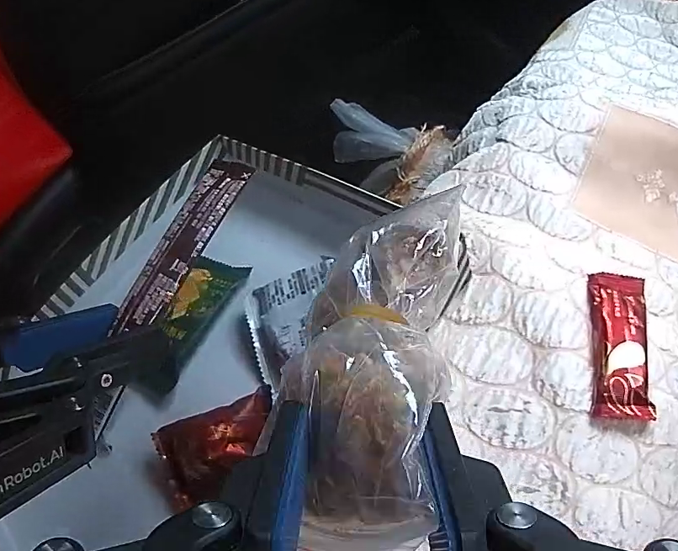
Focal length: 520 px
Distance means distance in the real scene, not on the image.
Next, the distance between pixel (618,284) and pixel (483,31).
About 597 mm, straight-line.
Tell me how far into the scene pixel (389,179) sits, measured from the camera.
I'd say 554 mm.
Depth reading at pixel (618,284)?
The camera is 251 mm from pixel (618,284).
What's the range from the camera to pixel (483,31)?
About 707 mm from the camera.
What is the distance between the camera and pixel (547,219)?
Roughly 296 mm.
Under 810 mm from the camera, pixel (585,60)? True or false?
True
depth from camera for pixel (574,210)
Depth: 299 mm.
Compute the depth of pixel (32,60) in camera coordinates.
307 mm or so.
